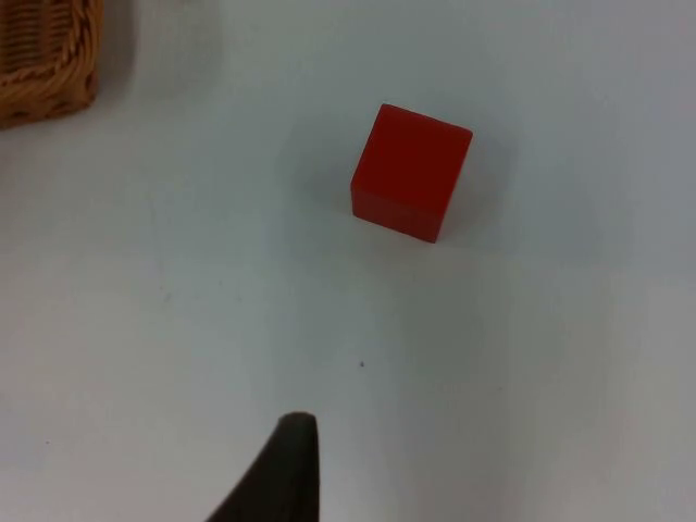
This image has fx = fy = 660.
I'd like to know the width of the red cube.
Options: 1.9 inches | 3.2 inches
1.9 inches
